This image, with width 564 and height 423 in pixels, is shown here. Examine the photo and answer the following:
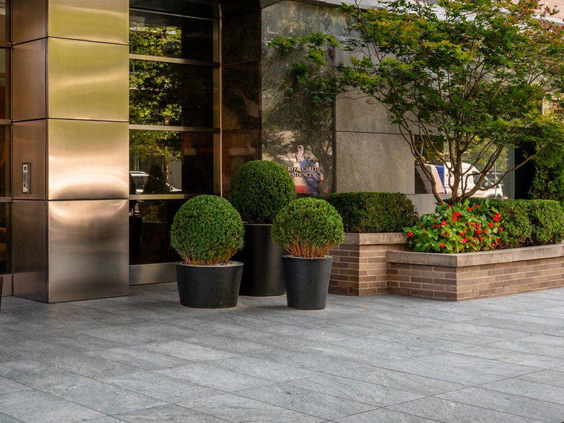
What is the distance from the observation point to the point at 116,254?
11403 millimetres

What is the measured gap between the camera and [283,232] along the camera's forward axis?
1049 centimetres

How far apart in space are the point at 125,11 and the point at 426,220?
16.9 feet

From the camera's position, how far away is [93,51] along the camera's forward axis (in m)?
11.1

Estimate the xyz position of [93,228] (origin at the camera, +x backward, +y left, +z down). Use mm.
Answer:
(-11151, 2493, 228)

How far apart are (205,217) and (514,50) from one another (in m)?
5.45

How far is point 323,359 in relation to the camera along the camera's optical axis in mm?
7660

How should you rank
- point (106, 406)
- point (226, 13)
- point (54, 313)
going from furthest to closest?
point (226, 13), point (54, 313), point (106, 406)

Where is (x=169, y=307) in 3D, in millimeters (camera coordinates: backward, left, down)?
(-10399, 1377, 1171)

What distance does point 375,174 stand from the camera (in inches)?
579

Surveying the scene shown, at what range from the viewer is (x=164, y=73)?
1288 cm

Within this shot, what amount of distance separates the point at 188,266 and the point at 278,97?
3.91 meters

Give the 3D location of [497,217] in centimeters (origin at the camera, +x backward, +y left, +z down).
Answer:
(-1294, -303, 7)

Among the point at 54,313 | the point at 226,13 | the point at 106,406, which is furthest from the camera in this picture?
the point at 226,13

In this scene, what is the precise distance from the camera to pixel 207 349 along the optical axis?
7.89 meters

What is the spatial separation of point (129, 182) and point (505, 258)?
210 inches

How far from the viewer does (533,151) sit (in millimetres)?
18718

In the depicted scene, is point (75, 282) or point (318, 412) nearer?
point (318, 412)

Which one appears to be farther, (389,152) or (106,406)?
(389,152)

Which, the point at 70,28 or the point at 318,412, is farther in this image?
the point at 70,28

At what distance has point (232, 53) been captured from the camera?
13.4 m

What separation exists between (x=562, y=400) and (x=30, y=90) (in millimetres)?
7438

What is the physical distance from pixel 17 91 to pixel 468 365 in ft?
22.3
